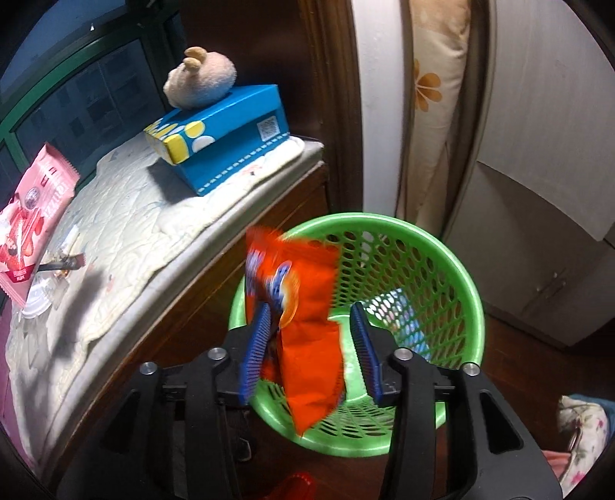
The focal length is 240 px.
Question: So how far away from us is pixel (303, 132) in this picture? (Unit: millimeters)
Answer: 319 mm

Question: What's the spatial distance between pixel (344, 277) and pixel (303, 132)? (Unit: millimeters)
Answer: 235 mm

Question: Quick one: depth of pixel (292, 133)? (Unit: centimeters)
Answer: 32.8 cm

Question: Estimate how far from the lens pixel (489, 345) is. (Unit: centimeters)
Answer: 57.5 cm

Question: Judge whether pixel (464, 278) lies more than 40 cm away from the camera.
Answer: No

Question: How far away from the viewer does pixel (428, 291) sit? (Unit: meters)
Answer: 0.302 m

